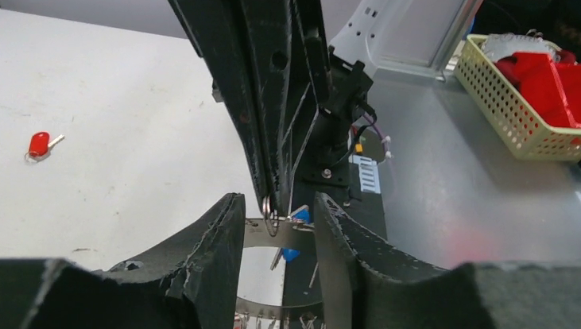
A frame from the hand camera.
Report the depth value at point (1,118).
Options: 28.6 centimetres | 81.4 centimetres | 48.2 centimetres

48.2 centimetres

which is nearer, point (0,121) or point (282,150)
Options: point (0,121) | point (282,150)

point (282,150)

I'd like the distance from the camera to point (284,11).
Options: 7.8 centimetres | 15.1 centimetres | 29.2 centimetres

15.1 centimetres

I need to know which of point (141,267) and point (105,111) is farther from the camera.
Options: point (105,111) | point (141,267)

point (105,111)

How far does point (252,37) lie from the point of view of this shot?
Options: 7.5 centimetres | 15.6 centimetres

15.6 centimetres

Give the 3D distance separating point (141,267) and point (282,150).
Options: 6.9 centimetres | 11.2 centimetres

11.2 centimetres

